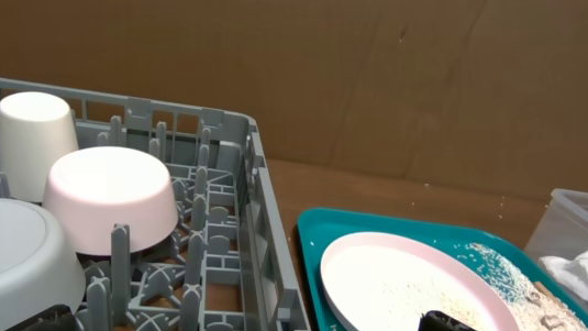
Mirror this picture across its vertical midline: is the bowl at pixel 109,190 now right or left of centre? right
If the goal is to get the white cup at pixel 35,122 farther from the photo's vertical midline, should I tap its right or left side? right
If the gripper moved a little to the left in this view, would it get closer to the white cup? yes
